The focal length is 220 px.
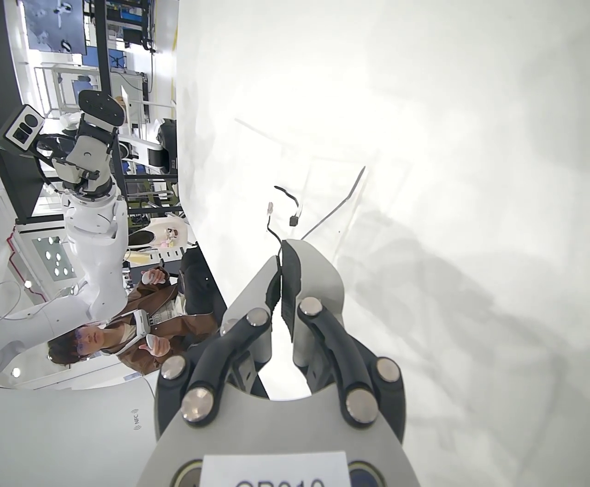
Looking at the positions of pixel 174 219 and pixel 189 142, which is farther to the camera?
pixel 174 219

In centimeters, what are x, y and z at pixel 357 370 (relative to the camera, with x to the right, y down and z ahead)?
(2.0, 3.7, 6.2)

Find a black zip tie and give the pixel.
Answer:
(271, 228)

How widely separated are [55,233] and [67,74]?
276.2 cm

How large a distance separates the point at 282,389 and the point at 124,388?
0.409 metres

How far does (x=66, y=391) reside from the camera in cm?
39.9

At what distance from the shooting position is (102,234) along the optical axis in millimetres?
441

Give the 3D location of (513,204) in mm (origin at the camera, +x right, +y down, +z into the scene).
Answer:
(80, -13, 71)

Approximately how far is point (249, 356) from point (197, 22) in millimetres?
428

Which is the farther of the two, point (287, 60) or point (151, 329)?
point (151, 329)

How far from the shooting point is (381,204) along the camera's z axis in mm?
116

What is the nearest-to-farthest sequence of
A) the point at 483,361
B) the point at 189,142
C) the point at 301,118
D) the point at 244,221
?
the point at 483,361
the point at 301,118
the point at 244,221
the point at 189,142

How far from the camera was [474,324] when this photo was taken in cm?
8.7

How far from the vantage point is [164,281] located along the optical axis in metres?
1.227

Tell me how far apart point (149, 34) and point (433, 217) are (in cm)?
469.3

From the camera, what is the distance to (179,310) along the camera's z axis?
3.787ft

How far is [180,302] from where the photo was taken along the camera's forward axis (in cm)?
117.5

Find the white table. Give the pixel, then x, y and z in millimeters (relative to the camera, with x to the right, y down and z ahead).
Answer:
[461, 138], at (68, -40, 80)

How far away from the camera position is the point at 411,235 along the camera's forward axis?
0.105 metres
